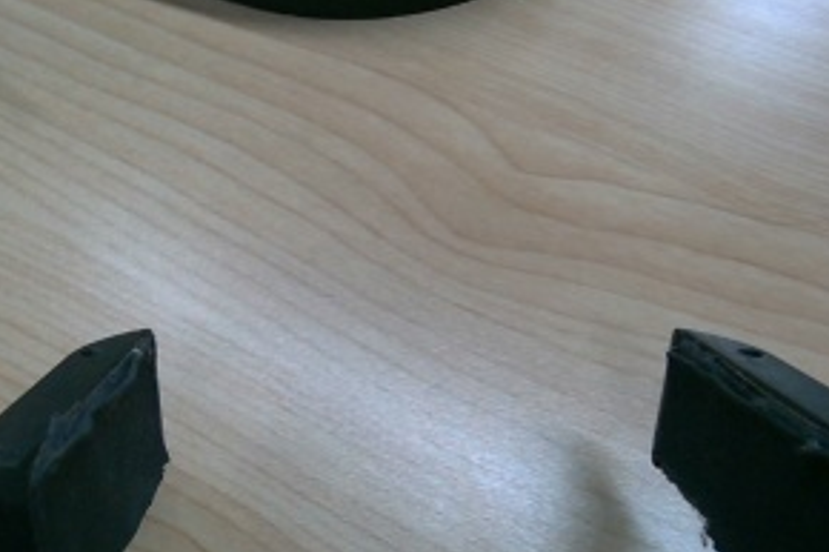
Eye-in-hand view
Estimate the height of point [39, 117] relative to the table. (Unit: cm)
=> 0.0
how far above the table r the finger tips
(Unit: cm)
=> 1.5
